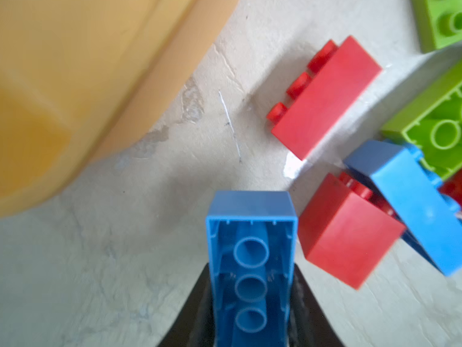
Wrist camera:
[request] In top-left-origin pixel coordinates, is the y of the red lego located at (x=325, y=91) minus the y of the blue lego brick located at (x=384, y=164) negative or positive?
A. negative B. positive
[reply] A
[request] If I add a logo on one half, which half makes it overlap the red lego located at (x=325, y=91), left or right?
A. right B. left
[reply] A
